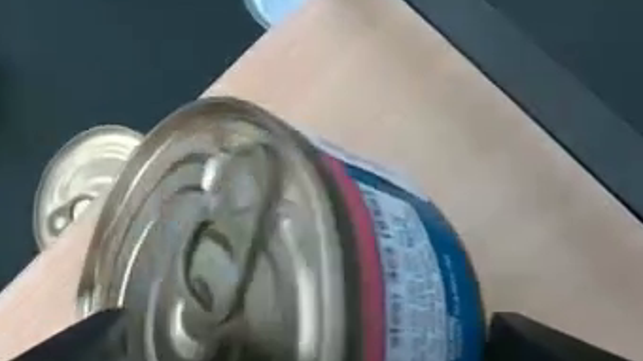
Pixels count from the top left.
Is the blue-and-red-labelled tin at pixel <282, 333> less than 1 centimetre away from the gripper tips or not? No
